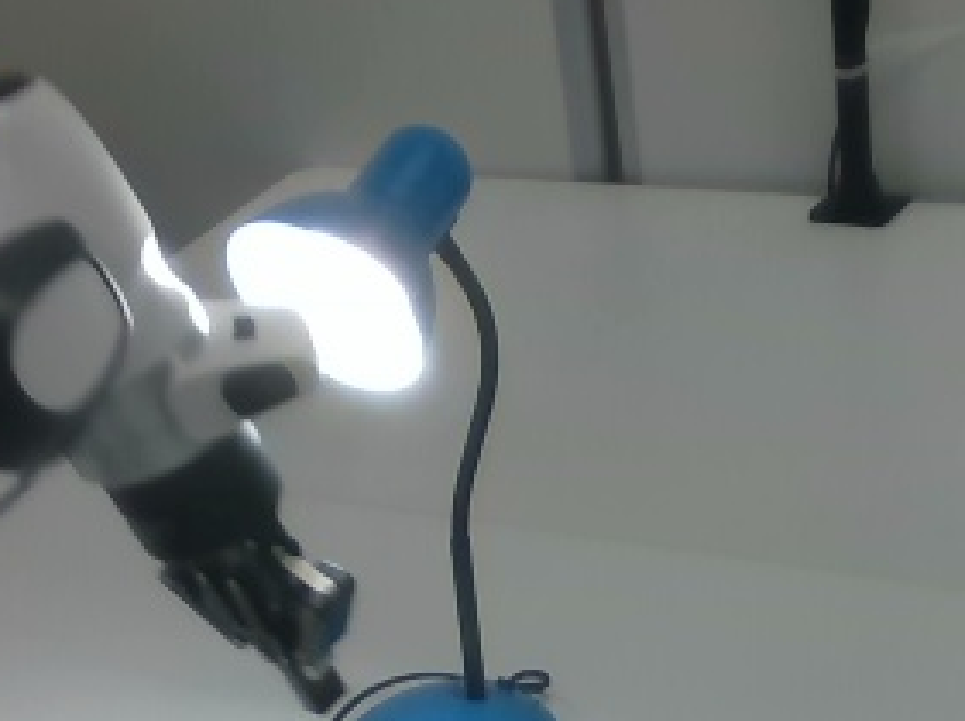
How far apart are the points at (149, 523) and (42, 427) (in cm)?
13.9
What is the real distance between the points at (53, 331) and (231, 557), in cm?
19.3
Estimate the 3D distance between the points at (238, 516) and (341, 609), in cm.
7.1
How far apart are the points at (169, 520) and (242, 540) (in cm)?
3.5
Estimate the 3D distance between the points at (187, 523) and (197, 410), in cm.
6.1
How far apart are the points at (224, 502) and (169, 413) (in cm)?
5.6
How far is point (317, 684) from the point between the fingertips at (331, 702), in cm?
2.5
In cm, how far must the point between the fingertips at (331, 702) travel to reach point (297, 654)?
5.0
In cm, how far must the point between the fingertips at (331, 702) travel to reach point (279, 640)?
6.5
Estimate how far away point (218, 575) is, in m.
1.023
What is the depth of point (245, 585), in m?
1.002
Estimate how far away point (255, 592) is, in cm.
100.8
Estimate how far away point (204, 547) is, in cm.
97.1
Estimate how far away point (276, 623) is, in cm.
102.5
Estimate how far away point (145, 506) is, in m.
0.958
